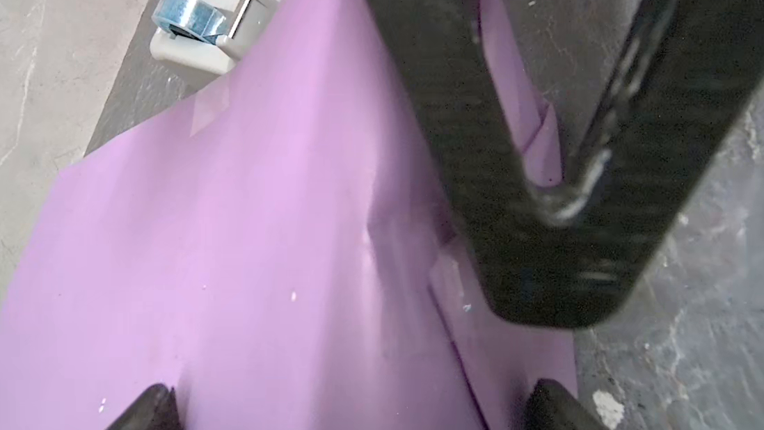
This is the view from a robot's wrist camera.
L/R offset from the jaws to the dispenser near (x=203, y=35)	9cm to the left
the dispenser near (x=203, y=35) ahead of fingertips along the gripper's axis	22cm
